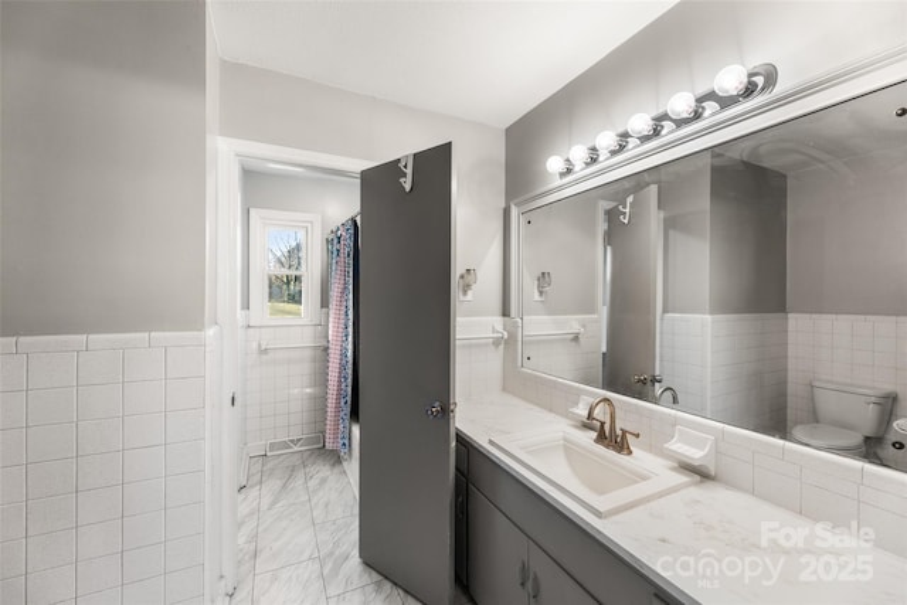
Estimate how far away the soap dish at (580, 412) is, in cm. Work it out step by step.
Edges: (582, 395), (582, 425)
Real size ≈ 14.0 cm
Size in pixels = 425 - 395 = 30 px
Focal length ≈ 350 px
Depth = focal length * real size / size in pixels = 350 * 14.0 / 30 = 163.3 cm
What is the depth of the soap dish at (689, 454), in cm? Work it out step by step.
Edges: (663, 445), (715, 471)
Real size ≈ 19.7 cm
Size in pixels = sqrt((715 - 663)^2 + (471 - 445)^2) = 58 px
Depth = focal length * real size / size in pixels = 350 * 19.7 / 58 = 118.9 cm
